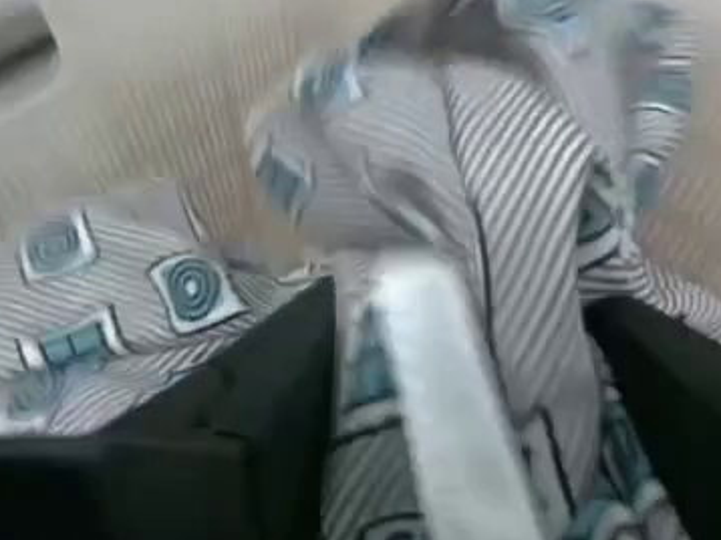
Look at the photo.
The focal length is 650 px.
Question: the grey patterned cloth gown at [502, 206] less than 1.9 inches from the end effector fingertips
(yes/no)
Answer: yes

